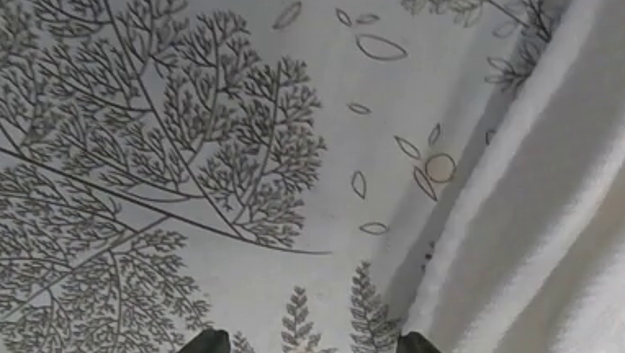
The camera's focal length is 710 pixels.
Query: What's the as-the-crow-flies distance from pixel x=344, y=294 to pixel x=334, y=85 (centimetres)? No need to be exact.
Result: About 5 cm.
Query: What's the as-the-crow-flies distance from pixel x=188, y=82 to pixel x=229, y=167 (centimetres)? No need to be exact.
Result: About 2 cm.
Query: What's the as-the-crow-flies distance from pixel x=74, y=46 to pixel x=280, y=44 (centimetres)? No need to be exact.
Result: About 4 cm.
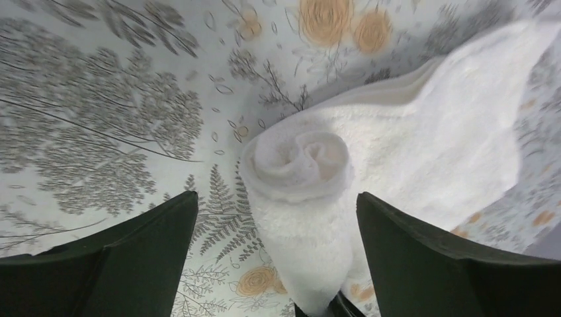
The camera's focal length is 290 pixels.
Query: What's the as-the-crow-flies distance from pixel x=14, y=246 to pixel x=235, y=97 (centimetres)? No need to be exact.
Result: About 16 cm.
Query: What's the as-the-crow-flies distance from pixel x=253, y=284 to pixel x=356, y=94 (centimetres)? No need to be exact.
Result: About 20 cm.
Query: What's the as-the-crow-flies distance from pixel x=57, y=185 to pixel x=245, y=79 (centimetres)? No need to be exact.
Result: About 13 cm.
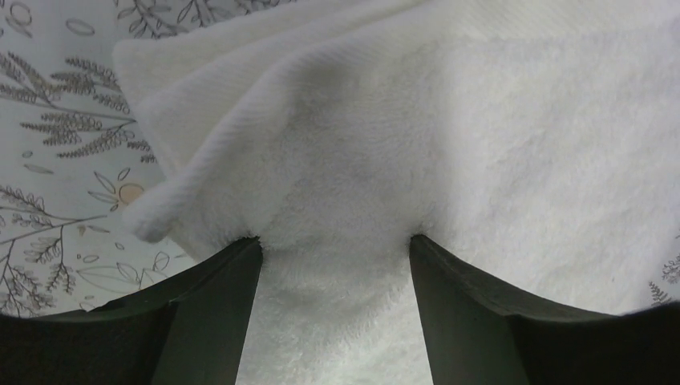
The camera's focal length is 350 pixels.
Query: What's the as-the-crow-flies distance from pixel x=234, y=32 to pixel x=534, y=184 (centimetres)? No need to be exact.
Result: About 14 cm.
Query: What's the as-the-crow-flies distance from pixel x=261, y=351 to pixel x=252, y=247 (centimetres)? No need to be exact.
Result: About 7 cm.
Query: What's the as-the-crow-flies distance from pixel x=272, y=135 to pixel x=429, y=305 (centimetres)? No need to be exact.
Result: About 8 cm.
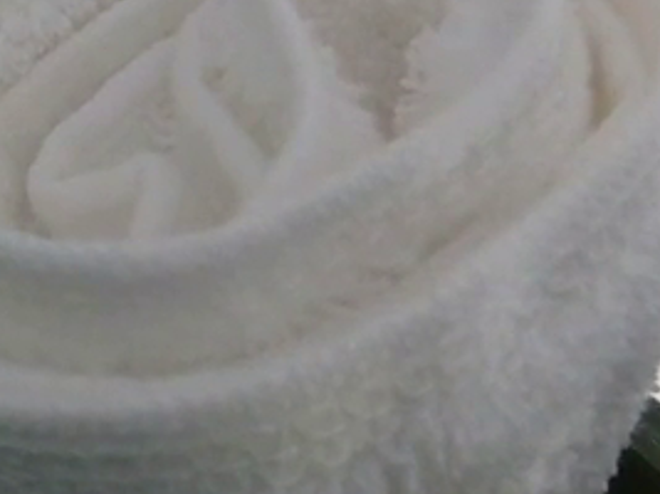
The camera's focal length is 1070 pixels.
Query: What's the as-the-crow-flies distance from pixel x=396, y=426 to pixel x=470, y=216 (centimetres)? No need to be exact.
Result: About 2 cm.
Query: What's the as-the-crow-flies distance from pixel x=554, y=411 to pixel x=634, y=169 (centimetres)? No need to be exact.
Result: About 2 cm.
